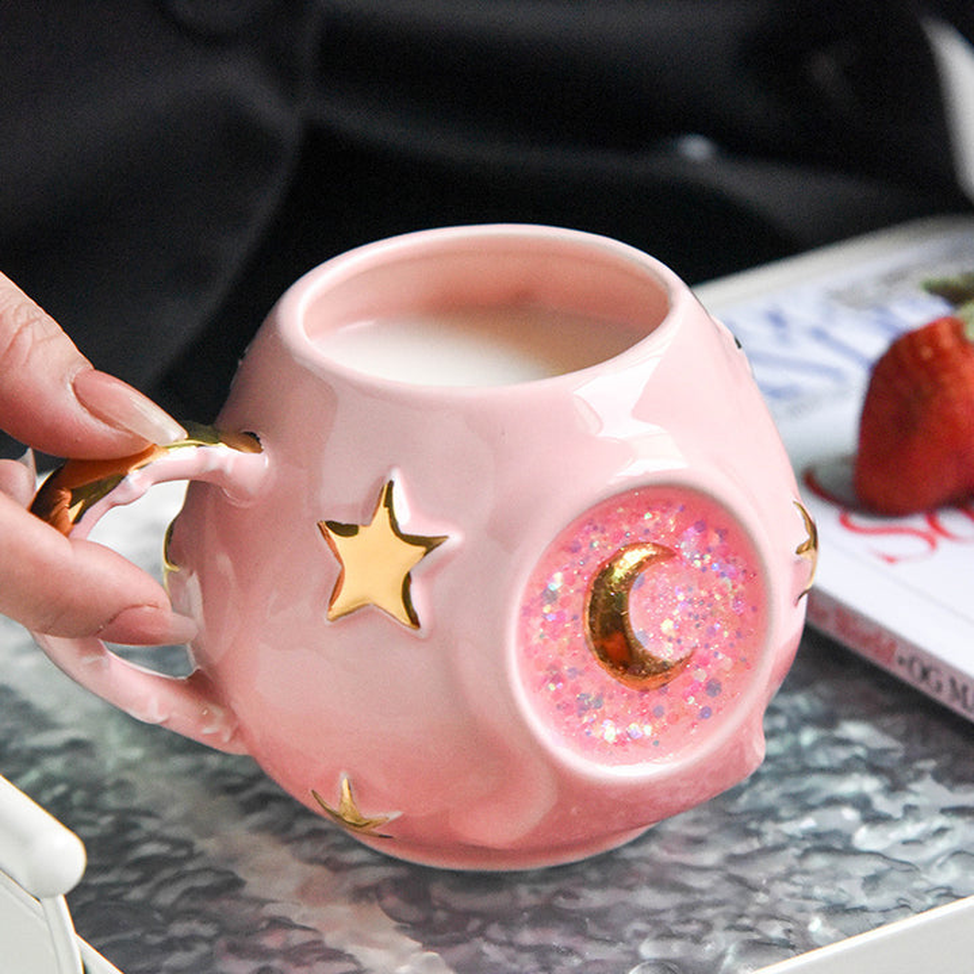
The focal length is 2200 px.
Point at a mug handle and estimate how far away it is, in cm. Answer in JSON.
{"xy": [85, 510], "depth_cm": 37.1}
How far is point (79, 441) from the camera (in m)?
0.376
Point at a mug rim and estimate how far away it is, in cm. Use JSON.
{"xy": [472, 236], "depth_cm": 42.8}
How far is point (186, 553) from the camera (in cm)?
40.6
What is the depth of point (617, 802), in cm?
38.4
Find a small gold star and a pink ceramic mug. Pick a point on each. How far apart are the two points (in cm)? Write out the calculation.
Small gold star: pixel (376, 563), depth ≈ 36.9 cm
Pink ceramic mug: pixel (479, 551), depth ≈ 36.9 cm
Difference across the image ≈ 1.7 cm
Depth difference = 36.9 - 36.9 = 0.0 cm
Straight-line distance = √(difference across the image² + depth difference²) = √(1.7² + 0.0²) = 1.7 cm
